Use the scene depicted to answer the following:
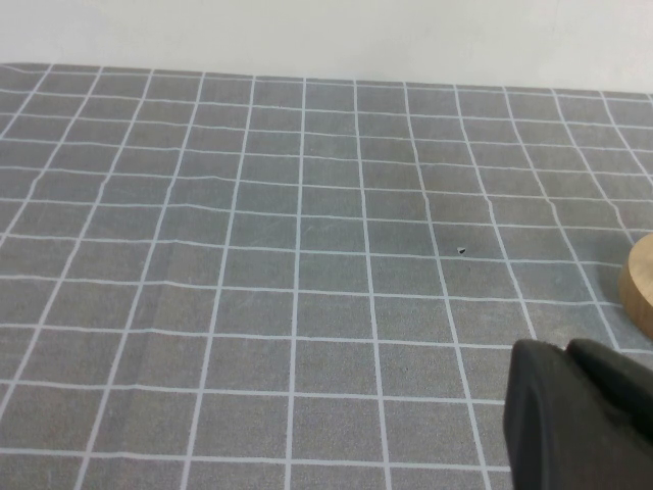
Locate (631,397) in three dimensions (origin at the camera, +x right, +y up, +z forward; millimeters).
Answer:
(45, -22, 93)

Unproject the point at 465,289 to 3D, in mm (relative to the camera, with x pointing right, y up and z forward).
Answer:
(92, -25, 414)

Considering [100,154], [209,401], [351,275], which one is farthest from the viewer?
[100,154]

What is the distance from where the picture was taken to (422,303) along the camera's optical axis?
0.400 metres

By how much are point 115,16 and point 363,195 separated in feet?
1.005

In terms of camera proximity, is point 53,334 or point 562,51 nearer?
point 53,334

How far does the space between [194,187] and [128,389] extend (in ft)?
0.635

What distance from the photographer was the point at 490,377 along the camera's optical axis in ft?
1.180

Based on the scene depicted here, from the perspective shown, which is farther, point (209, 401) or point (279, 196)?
point (279, 196)

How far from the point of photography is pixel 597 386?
0.319 feet

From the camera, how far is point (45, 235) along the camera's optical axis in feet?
1.413

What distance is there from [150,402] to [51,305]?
0.330 feet

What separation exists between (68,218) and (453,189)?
294 mm

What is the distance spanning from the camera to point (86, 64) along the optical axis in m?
0.624

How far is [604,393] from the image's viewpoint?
0.312 ft

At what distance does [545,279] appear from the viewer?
0.430m

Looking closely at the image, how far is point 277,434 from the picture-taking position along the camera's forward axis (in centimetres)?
32.2
